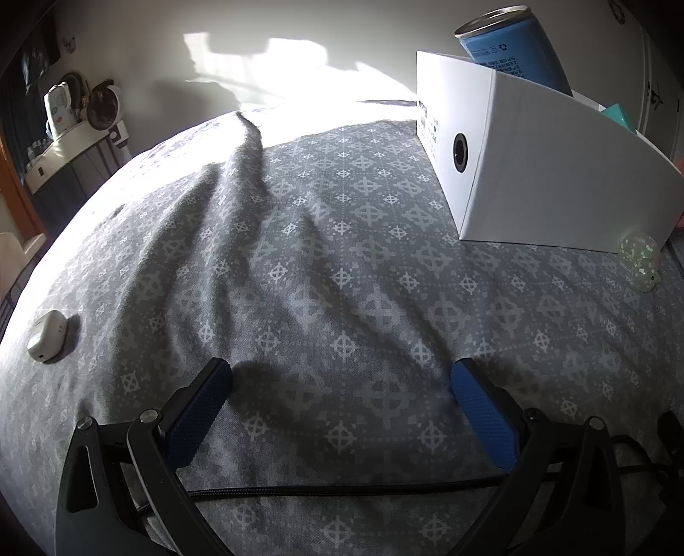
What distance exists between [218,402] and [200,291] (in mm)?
73

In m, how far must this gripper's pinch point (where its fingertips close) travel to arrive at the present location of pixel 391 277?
0.048

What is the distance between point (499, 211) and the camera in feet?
0.443

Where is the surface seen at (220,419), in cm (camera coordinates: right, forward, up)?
(-5.1, 9.4, -5.9)

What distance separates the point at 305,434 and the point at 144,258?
15.5 cm

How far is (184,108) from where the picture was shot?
866 mm

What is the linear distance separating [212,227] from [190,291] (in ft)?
0.208

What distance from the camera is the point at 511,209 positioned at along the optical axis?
0.433 ft

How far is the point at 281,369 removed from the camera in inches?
4.29

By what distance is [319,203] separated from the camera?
19.0 centimetres

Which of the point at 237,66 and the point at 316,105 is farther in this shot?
the point at 237,66

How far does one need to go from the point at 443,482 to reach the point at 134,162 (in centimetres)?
66.3

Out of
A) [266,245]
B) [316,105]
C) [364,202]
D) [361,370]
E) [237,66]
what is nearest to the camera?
[361,370]

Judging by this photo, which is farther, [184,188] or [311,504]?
[184,188]

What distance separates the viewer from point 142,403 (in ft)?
0.301

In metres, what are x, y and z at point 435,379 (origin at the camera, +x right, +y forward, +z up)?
(0.042, 0.103, -0.041)

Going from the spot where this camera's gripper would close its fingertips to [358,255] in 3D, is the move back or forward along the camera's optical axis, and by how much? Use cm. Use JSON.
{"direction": "forward", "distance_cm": 2.1}

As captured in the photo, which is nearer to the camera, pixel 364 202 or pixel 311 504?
pixel 311 504

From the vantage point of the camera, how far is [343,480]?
7.9 cm

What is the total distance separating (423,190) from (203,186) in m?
0.204

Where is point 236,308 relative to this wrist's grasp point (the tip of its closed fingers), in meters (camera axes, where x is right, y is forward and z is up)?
(-0.054, 0.000, 0.022)

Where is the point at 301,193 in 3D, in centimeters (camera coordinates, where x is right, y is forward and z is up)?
(-3.0, 20.4, 7.2)

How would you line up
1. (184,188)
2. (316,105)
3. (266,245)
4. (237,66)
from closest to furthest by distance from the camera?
1. (266,245)
2. (184,188)
3. (316,105)
4. (237,66)

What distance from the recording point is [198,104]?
86.5 centimetres

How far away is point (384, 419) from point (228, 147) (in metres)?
0.350

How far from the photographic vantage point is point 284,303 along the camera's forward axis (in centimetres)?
13.1

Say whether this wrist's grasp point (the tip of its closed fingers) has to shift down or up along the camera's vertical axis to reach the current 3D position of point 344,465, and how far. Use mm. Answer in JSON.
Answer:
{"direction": "down", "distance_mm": 34}
